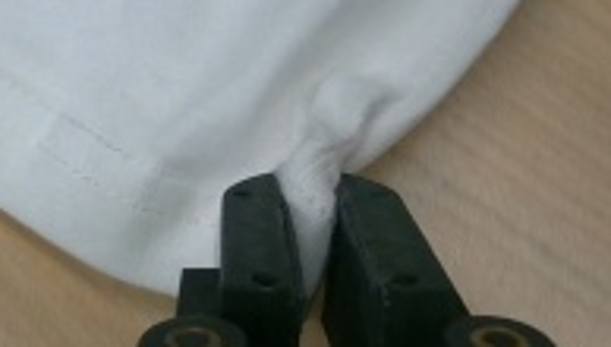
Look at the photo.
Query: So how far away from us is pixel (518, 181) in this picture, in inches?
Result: 5.0 inches
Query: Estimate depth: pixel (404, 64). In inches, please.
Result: 4.5 inches
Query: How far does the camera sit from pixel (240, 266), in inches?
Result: 3.1 inches
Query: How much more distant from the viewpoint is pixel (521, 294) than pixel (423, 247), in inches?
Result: 1.5 inches
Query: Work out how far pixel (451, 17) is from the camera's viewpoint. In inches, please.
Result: 4.6 inches
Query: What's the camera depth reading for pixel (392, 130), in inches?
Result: 4.3 inches
